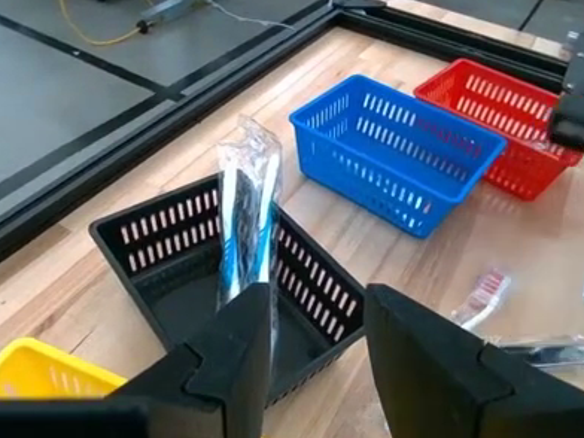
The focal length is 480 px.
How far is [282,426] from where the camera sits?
27.2cm

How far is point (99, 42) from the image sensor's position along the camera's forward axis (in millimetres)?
2441

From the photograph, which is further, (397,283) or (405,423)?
(397,283)

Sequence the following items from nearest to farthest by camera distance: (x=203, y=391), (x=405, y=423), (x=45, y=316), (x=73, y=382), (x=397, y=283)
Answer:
(x=203, y=391) < (x=405, y=423) < (x=73, y=382) < (x=45, y=316) < (x=397, y=283)

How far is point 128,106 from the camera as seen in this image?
80.38 inches

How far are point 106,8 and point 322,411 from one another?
118.12 inches

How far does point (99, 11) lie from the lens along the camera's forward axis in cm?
270.1

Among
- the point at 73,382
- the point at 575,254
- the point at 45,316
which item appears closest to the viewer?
the point at 73,382

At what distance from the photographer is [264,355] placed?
0.09 meters

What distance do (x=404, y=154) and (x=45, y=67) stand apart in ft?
7.35

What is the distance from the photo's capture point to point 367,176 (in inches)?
14.99

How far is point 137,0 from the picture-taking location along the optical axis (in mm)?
2856

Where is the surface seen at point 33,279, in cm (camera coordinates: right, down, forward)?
(-17.7, 4.1, 32.3)

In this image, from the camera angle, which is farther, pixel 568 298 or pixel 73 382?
pixel 568 298

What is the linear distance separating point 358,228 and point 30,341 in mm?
251

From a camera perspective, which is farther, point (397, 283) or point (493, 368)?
point (397, 283)

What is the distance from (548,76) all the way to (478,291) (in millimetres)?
381

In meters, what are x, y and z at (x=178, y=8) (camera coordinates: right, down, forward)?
(-0.668, -1.231, 2.802)

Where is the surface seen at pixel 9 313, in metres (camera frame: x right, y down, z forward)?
(-0.182, 0.061, 0.302)

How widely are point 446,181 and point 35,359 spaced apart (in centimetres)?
36.0

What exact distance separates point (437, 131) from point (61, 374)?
35.7cm

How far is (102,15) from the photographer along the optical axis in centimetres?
265.9

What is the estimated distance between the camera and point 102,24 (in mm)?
2584
